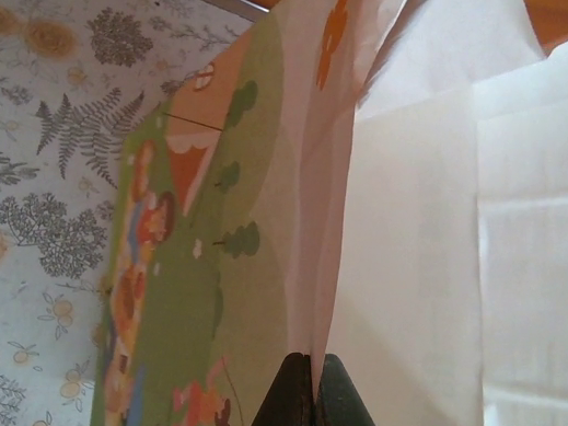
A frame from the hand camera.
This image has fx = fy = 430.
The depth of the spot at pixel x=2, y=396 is 306 mm.
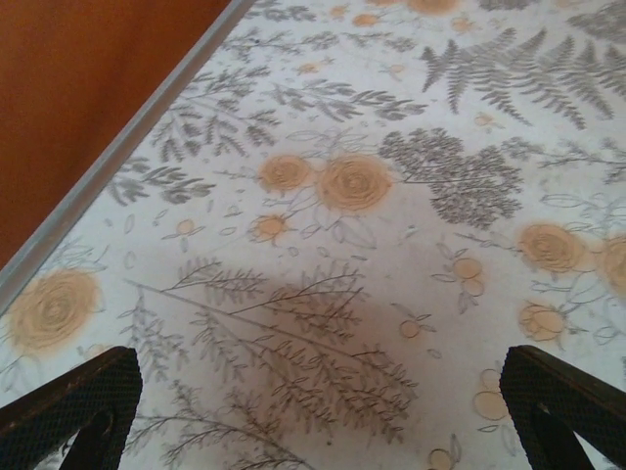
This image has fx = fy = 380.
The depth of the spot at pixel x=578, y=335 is 162 mm.
